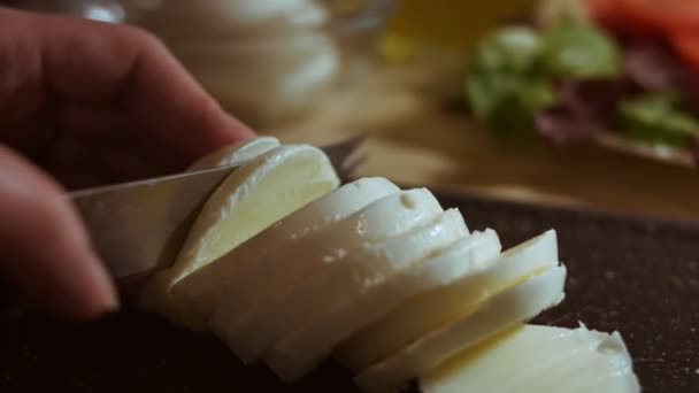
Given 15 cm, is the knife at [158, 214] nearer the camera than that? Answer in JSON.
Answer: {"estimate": false}
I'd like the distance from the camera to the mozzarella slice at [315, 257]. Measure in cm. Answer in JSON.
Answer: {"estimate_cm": 32.7}
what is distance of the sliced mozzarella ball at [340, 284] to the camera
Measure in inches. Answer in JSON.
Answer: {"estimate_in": 12.7}
